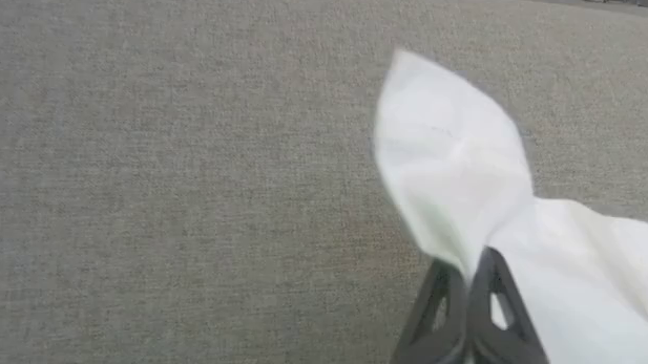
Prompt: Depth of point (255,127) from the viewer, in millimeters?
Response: Around 194 mm.

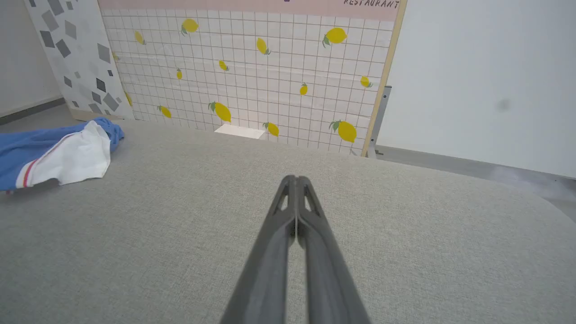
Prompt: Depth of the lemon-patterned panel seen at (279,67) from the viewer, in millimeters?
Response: Around 890 mm.

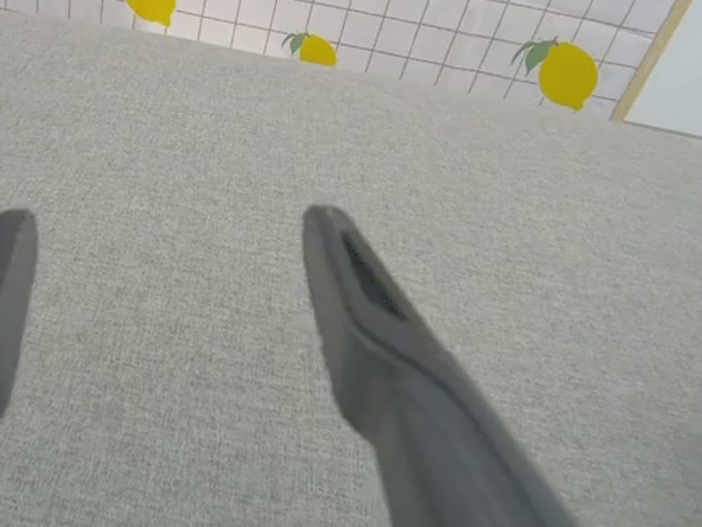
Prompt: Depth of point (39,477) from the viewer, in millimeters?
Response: Around 191 mm.

